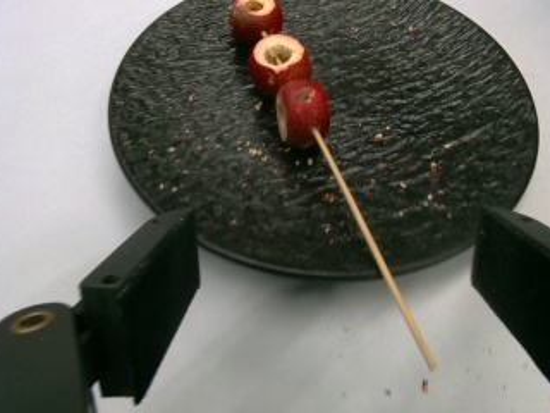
Question: I'm trying to figure out if pixel (246, 363) or pixel (62, 312) is closer to the camera. Which?
Answer: pixel (62, 312)

Question: Give me the depth of pixel (310, 310). Give it in centimetres. A rough figure will do. Say it as you would aloud.
Answer: fifteen centimetres

Question: What's the range from the camera to pixel (219, 288)? Give it in centimetres. A rough figure will do. Say it as you would aloud.
Answer: sixteen centimetres

Question: What is the distance between the camera and pixel (458, 140)? Give it in centimetres. A rough figure will do. Say it as you would aloud.
Answer: eighteen centimetres

Question: Does pixel (325, 351) fall at a range of less than 6 centimetres from the camera? Write 1 for yes and 0 for no.
Answer: 0

Question: Any idea how far pixel (219, 288) is from pixel (62, 312)? Give it in centimetres. A rough figure will do. Say it as you would aloud.
Answer: nine centimetres

Question: please estimate depth for pixel (105, 250)
Give it in centimetres. A rough figure will do. Say it as you would aloud.
Answer: seventeen centimetres

